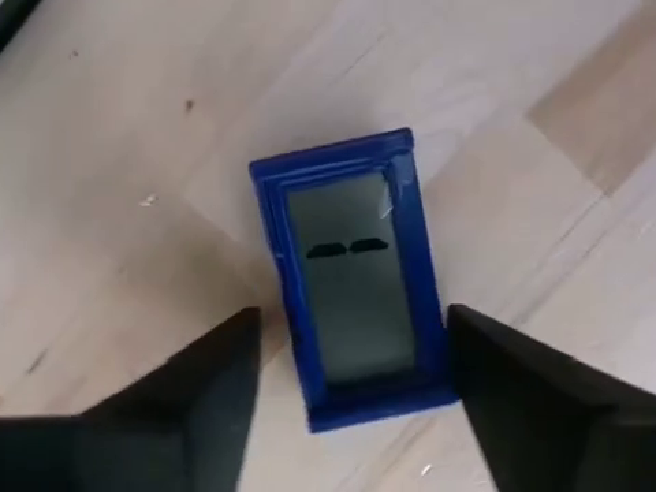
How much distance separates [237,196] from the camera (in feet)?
0.337

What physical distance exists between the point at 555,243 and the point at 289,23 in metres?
0.082

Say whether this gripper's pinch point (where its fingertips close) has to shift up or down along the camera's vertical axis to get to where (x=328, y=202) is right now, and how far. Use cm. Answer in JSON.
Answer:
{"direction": "up", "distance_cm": 2.7}

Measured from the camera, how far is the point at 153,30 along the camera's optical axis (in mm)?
97

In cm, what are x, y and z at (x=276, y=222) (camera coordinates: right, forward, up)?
(-1.0, 8.9, 0.5)

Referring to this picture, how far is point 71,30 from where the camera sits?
0.095 m

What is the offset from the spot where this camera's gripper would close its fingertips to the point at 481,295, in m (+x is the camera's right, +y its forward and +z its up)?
(0.029, 0.001, 0.006)

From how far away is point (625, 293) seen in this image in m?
0.112

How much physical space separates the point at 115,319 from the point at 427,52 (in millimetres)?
95

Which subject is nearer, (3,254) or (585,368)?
(585,368)

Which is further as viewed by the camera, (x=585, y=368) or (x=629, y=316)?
(x=629, y=316)

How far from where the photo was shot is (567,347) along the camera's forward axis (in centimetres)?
11.3

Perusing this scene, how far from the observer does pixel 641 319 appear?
4.47 inches

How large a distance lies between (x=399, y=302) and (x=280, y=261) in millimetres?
27

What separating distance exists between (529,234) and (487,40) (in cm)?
4.7

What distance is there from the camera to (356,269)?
0.306 ft

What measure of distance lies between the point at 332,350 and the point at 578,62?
0.088 meters

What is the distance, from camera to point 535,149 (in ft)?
0.349

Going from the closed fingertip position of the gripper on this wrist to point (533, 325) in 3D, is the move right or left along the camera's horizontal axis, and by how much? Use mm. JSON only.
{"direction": "right", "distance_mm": 43}

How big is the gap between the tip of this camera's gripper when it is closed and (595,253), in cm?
6.0

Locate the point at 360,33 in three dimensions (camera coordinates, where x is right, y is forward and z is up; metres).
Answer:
(0.007, 0.100, 0.048)

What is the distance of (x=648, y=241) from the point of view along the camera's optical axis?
0.365 ft

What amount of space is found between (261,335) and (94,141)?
5.8cm

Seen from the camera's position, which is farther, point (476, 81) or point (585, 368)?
point (476, 81)

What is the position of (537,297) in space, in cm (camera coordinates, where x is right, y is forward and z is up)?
(5.2, 11.1, -1.3)
